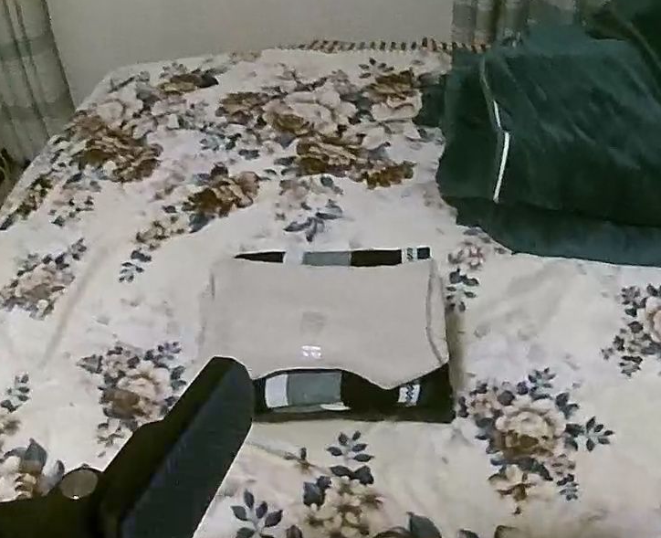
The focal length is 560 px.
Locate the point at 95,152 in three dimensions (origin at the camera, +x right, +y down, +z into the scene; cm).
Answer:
(-60.0, -26.3, 130.3)

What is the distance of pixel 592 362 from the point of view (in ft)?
2.566

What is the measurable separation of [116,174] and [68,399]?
22.76 inches

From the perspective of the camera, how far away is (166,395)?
82.3cm

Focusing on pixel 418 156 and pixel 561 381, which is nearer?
pixel 561 381

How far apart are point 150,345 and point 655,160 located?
910 millimetres

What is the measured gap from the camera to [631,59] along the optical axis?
3.088 ft

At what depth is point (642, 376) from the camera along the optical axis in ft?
2.457

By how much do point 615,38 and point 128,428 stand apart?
1.181 meters

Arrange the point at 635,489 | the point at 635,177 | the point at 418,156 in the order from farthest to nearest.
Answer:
the point at 418,156 → the point at 635,177 → the point at 635,489

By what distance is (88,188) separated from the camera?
1.208 metres

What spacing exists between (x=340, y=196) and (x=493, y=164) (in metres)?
0.307

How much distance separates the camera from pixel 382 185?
1.099 m

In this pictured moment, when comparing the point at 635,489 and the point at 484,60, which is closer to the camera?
the point at 635,489

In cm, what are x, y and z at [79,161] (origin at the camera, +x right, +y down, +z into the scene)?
(-63.9, -24.1, 129.4)

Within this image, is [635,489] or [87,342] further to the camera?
[87,342]

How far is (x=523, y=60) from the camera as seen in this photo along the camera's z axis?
0.983m

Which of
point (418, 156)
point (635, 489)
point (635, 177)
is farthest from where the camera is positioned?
point (418, 156)

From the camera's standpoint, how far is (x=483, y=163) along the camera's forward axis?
951 mm

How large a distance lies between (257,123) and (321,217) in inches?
14.78

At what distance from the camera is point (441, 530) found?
0.646m

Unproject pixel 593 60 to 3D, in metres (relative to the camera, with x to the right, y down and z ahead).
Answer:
(0.500, -0.405, 0.953)

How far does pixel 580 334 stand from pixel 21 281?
104.3 cm
